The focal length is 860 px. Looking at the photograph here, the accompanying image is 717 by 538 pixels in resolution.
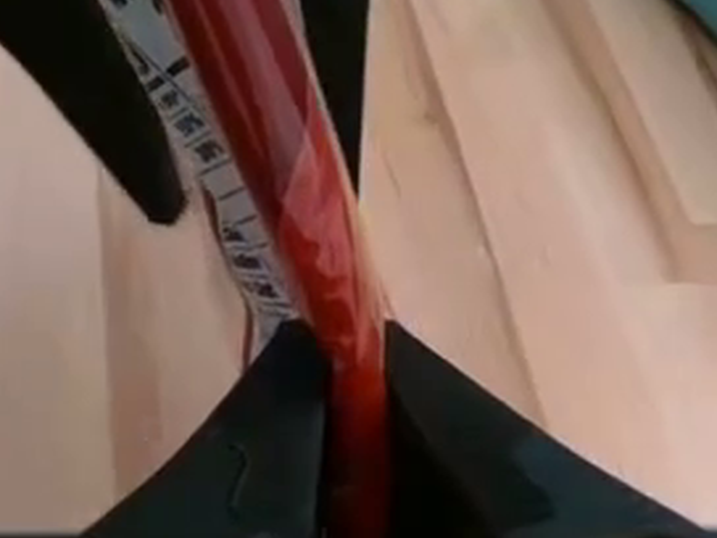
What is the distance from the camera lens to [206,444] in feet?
0.23

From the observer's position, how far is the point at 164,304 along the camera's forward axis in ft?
0.86

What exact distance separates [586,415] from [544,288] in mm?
47

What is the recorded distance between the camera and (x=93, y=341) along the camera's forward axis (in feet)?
0.82

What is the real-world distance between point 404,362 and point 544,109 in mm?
287

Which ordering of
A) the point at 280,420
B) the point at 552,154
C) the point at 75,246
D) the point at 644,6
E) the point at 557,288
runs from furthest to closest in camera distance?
the point at 644,6
the point at 552,154
the point at 557,288
the point at 75,246
the point at 280,420

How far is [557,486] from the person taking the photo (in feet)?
0.22

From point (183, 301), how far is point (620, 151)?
0.20 meters

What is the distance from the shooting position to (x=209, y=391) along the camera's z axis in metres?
0.26

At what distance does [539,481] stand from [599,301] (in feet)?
0.86

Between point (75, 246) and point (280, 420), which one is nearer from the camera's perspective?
point (280, 420)

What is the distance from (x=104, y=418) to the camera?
241 millimetres

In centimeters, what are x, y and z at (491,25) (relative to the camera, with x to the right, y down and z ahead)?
(5.8, -10.7, 37.5)

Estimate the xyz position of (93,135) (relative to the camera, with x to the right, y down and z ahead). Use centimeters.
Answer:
(-4.6, -2.3, 14.1)

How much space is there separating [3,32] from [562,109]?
275mm

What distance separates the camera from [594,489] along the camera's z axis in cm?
6.8

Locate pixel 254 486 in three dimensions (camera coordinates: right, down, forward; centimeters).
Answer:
(-0.8, 1.6, 6.5)

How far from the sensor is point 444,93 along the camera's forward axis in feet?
1.14

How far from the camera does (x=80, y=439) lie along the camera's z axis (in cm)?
23.6

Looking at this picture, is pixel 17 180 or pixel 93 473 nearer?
pixel 93 473

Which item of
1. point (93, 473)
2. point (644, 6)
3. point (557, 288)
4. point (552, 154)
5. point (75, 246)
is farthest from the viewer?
point (644, 6)

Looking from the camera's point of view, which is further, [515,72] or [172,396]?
[515,72]

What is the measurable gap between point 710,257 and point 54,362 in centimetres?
25.1
